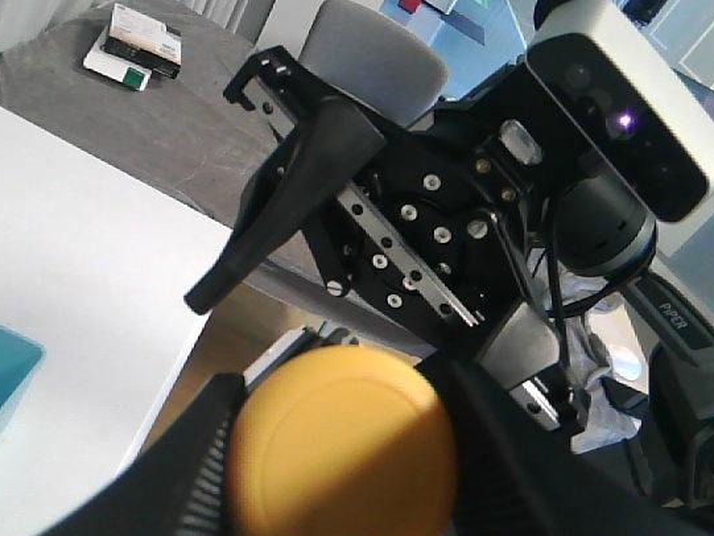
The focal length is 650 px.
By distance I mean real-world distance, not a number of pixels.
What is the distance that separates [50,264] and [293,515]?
81.6cm

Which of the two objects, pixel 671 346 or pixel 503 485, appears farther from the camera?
pixel 671 346

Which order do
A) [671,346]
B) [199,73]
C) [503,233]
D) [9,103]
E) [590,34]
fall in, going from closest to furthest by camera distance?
[590,34] < [503,233] < [671,346] < [9,103] < [199,73]

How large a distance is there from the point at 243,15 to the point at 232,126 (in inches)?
50.43

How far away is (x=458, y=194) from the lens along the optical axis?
21.0 centimetres

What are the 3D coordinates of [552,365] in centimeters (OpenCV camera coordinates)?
(6.1, 3.0, 20.4)

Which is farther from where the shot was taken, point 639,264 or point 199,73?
point 199,73

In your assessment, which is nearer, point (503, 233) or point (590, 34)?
point (590, 34)

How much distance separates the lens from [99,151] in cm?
104.4

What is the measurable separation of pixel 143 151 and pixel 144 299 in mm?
355

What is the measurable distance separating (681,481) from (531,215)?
28.8 centimetres

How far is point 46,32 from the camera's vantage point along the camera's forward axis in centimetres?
122.1

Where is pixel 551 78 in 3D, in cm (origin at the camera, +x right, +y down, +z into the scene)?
(5.8, -5.6, 19.1)

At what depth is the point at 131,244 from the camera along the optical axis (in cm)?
91.6

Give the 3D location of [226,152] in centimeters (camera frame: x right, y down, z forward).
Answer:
(-24.8, -21.9, 122.5)

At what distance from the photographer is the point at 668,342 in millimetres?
370

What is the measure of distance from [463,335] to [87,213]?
81.9cm

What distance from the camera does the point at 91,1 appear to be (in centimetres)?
138.2

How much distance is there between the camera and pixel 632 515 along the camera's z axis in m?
0.079

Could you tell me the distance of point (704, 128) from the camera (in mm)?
193

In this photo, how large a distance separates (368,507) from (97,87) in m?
1.231

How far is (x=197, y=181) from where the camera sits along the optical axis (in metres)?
1.111

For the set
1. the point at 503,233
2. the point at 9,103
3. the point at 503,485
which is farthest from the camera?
the point at 9,103
